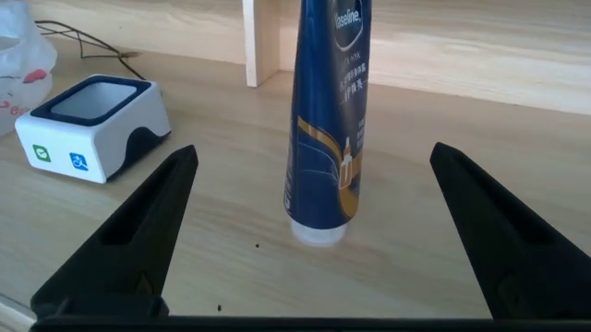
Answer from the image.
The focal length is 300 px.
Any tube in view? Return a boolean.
True
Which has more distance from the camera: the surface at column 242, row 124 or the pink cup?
Not in frame
